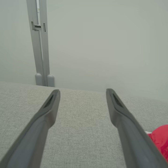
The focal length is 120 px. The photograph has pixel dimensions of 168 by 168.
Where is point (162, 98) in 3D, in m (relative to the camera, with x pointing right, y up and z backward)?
(0.486, -0.092, -0.723)

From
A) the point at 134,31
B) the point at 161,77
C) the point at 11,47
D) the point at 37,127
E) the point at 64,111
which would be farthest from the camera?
the point at 161,77

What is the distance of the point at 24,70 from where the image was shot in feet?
2.07

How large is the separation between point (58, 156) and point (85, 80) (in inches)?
19.25

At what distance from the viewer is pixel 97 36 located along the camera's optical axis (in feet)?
1.70

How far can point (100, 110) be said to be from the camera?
304mm

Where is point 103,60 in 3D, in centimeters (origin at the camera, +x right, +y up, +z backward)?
(9.9, 11.8, -58.9)

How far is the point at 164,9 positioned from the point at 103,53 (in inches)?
11.32

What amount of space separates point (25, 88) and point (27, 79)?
35.9cm

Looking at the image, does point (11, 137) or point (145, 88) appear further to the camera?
point (145, 88)

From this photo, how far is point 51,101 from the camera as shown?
91 millimetres

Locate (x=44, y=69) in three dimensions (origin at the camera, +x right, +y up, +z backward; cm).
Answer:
(-21.9, 7.8, -62.9)

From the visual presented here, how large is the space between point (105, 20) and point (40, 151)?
0.53m

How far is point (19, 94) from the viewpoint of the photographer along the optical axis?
0.31 meters

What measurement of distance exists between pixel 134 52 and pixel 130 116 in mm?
555

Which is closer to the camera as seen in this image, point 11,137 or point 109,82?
point 11,137

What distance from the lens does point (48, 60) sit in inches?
23.39

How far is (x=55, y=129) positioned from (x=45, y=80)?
477 mm

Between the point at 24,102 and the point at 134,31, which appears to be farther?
the point at 134,31

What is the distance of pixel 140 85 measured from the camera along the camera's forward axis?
673 millimetres

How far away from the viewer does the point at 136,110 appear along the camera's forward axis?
0.33m

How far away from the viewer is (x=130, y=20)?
0.48 m

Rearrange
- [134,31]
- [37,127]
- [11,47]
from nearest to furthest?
[37,127]
[134,31]
[11,47]
